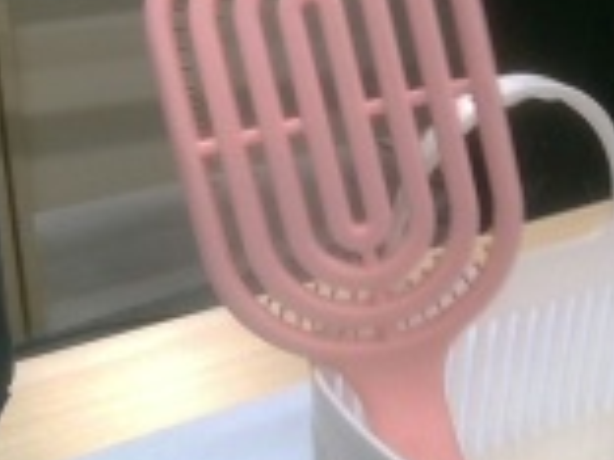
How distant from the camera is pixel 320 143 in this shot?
7.44 inches

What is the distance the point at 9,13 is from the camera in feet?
4.258

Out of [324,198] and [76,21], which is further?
[76,21]

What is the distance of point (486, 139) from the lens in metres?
0.186

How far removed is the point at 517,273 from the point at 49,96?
123.1cm

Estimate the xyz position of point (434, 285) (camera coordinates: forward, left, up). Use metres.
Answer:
(0.197, -0.029, -0.012)

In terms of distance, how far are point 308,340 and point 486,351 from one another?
9.3 cm

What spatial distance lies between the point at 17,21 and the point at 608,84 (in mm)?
977

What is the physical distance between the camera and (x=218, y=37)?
0.185 metres

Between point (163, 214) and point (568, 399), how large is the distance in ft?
4.622

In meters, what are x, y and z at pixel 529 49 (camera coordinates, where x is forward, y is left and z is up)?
(1.408, -0.372, 0.303)

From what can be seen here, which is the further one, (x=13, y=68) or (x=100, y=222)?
(x=100, y=222)

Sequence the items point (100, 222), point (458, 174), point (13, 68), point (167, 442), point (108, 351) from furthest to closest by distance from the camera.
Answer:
1. point (100, 222)
2. point (13, 68)
3. point (108, 351)
4. point (167, 442)
5. point (458, 174)

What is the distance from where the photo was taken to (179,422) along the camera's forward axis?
0.342 metres

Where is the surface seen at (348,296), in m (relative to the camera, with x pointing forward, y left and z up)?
(0.202, -0.010, -0.015)

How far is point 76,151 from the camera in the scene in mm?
1440

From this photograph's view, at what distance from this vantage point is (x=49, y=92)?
1375 mm

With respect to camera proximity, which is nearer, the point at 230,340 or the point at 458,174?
the point at 458,174

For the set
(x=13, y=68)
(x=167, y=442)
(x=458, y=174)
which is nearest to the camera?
(x=458, y=174)

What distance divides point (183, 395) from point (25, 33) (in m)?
1.073

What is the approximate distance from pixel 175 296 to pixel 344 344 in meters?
1.503

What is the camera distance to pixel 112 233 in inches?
63.16

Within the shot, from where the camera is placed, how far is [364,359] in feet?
0.671
